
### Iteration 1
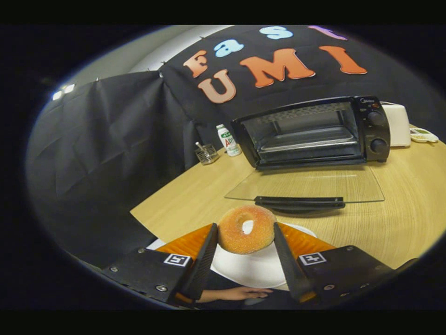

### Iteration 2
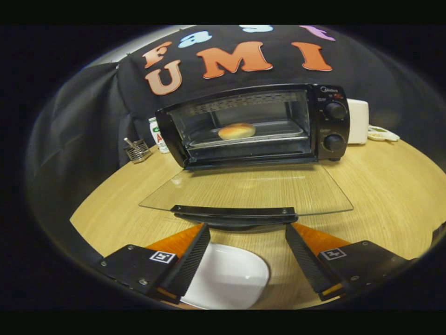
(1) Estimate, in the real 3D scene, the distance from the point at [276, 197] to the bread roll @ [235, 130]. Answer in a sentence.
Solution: Taking depth into account, the point at [276, 197] and the bread roll @ [235, 130] are 17.4 cm apart.
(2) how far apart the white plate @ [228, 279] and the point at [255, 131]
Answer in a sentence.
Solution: In the real scene, the white plate @ [228, 279] and the point at [255, 131] are separated by 30.9 cm, point to point.
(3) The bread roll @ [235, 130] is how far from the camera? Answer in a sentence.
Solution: The z-distance from the camera to the bread roll @ [235, 130] is 30.7 cm.
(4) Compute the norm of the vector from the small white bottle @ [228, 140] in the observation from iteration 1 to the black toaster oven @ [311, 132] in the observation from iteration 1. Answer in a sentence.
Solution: Taking depth into account, the small white bottle @ [228, 140] in the observation from iteration 1 and the black toaster oven @ [311, 132] in the observation from iteration 1 are 41.3 cm apart.
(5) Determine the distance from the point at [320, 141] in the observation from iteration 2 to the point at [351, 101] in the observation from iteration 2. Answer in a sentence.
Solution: The straight-line distance between the point at [320, 141] in the observation from iteration 2 and the point at [351, 101] in the observation from iteration 2 is 17.8 cm.
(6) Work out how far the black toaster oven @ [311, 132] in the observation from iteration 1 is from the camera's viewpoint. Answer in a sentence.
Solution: Looking through the camera, the black toaster oven @ [311, 132] in the observation from iteration 1 is about 40.8 cm away.
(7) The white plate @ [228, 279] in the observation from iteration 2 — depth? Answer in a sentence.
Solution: Looking through the camera, the white plate @ [228, 279] in the observation from iteration 2 is about 12.0 cm away.
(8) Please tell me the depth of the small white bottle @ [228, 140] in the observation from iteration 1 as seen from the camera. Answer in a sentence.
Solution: From where the picture was taken, the small white bottle @ [228, 140] in the observation from iteration 1 is about 73.6 cm away.
